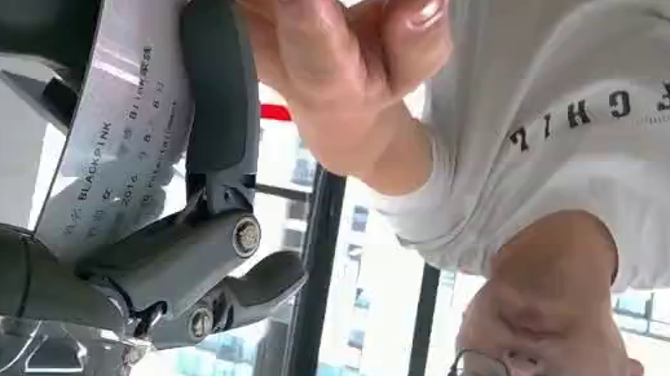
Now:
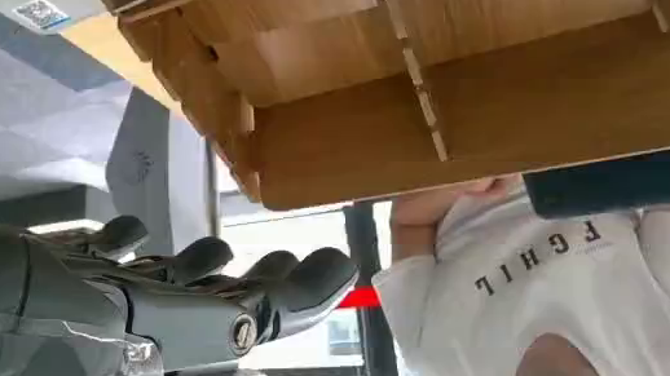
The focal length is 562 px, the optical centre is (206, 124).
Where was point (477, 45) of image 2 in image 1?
out of view
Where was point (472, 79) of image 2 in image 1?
out of view
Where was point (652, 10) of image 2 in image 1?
out of view
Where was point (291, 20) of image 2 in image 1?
out of view
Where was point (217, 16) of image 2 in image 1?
out of view
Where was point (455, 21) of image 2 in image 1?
out of view
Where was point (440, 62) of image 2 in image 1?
out of view
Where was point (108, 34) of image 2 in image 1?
out of view
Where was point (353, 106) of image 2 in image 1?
out of view
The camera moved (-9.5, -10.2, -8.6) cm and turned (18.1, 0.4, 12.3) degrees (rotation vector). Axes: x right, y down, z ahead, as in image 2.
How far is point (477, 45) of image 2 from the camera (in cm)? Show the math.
In image 1: out of view, so can't triangulate
Depth by eye ≈ 27.3 cm
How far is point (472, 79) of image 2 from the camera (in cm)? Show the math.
In image 1: out of view, so can't triangulate
Depth by eye ≈ 27.4 cm
